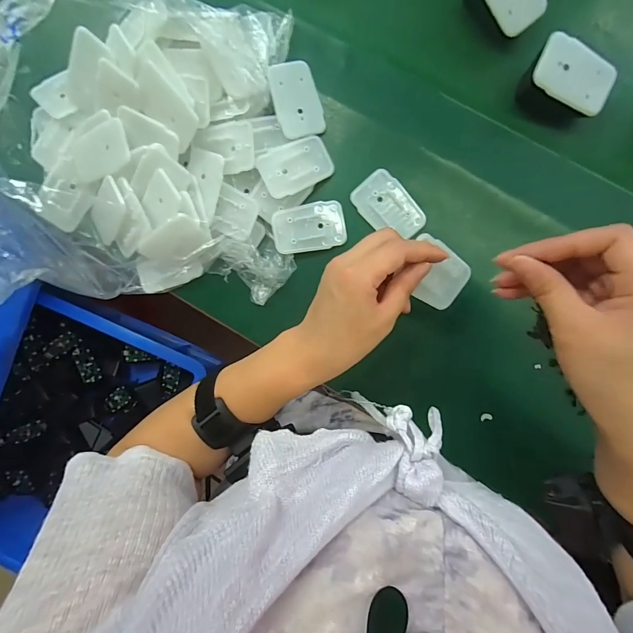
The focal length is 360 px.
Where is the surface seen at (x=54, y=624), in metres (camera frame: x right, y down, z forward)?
(-0.117, 0.138, 0.160)

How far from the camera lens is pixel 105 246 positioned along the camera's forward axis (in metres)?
0.371

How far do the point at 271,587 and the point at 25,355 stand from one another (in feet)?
2.051

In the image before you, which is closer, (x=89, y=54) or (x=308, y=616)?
(x=308, y=616)

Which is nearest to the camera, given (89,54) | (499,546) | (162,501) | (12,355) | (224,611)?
(224,611)

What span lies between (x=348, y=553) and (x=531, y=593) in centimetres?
9.0

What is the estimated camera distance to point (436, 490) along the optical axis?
20.5 cm

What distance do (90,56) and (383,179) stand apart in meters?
0.277

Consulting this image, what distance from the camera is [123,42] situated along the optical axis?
301 mm

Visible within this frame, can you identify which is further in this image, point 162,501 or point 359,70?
point 359,70

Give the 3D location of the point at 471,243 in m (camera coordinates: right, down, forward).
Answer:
(0.149, -0.070, 0.345)

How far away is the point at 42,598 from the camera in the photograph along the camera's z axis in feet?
0.570

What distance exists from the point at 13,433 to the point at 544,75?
0.862 m

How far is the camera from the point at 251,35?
0.327 metres

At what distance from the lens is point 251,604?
143 mm

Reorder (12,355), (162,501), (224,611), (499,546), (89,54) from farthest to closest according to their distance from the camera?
(12,355) > (89,54) > (162,501) > (499,546) > (224,611)

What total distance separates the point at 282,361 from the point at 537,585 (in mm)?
189

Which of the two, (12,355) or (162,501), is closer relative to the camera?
(162,501)

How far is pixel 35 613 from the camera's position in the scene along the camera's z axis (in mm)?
167

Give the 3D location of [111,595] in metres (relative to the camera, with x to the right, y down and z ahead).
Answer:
(-0.098, 0.133, 0.171)

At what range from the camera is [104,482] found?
0.250 meters

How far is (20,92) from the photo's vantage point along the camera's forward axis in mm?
352

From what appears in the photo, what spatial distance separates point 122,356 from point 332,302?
0.522m
